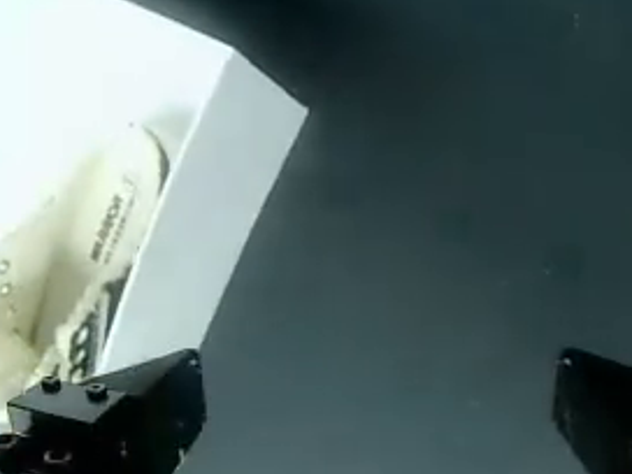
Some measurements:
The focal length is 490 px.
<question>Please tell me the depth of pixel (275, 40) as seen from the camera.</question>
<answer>around 35.2 centimeters</answer>
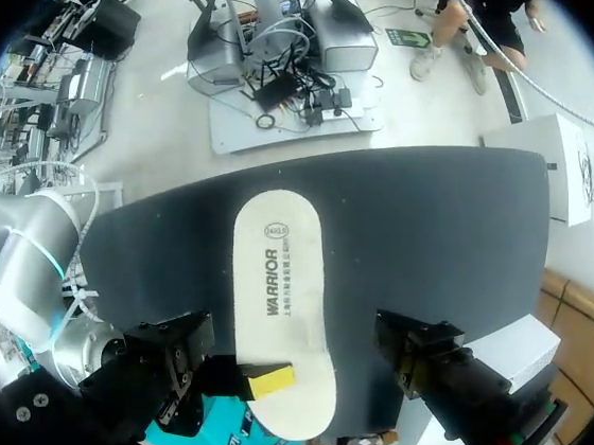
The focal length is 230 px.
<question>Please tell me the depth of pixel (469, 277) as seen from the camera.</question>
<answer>around 29.4 centimeters</answer>
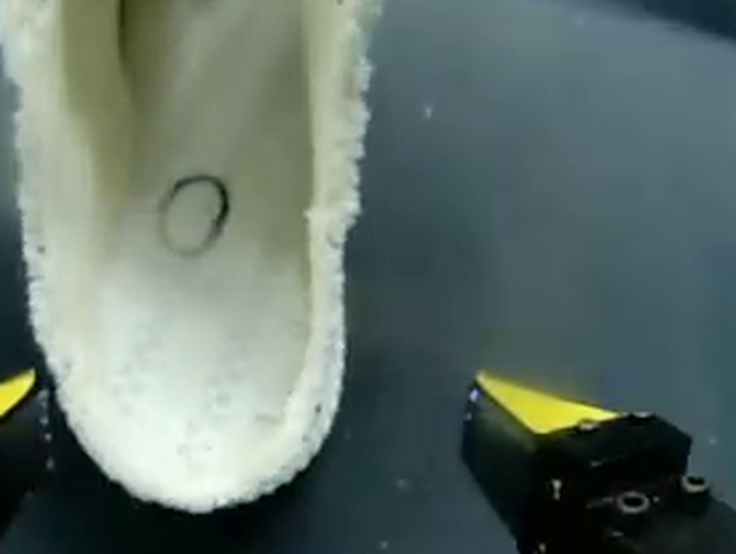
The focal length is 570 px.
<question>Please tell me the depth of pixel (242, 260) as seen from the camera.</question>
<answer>around 17.0 centimeters</answer>
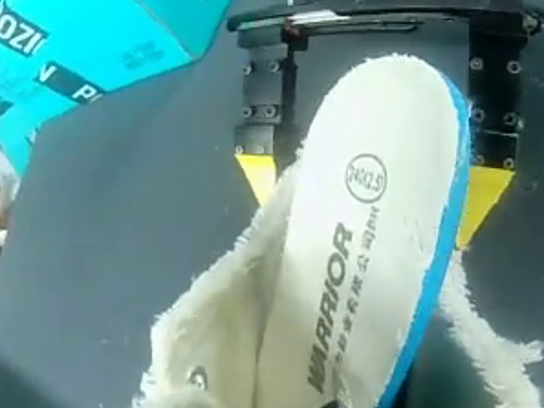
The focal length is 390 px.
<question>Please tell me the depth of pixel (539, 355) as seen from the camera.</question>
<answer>around 13.5 centimeters</answer>
